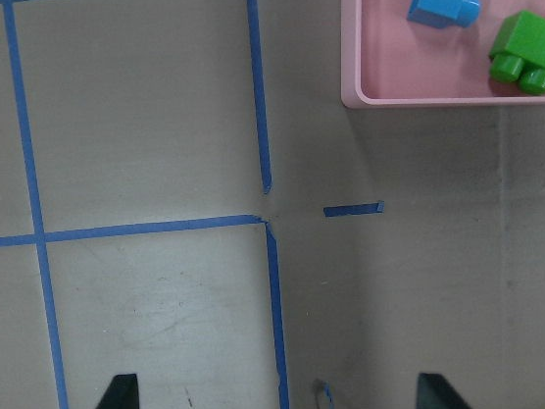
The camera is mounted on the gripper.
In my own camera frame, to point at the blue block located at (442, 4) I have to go up.
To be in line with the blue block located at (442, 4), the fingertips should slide 16.3 centimeters right.
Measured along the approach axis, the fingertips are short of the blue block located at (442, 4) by 27.7 centimeters.
